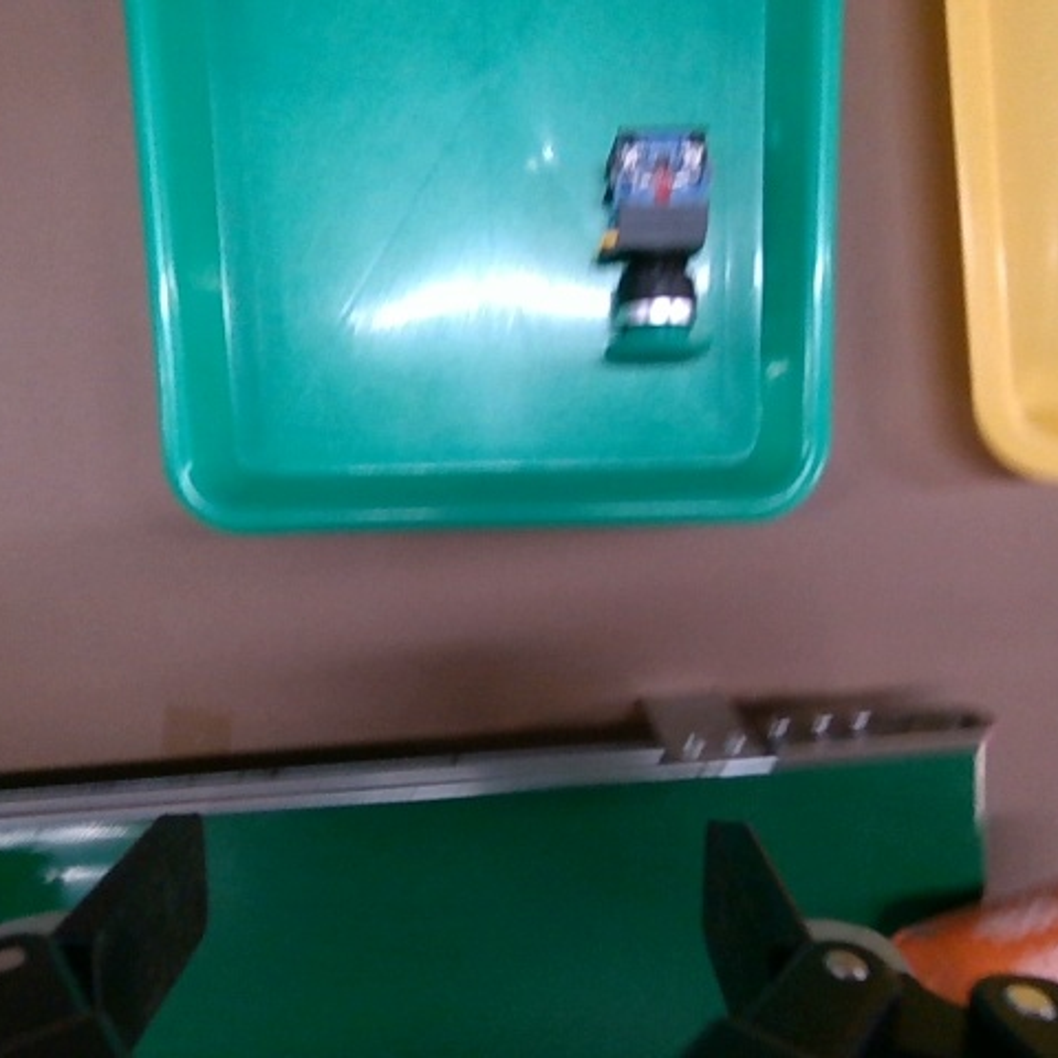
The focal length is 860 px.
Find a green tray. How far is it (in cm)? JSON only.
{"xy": [373, 170], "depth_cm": 32.9}
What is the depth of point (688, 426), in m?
0.342
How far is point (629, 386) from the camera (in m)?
0.341
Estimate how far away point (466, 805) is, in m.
0.295
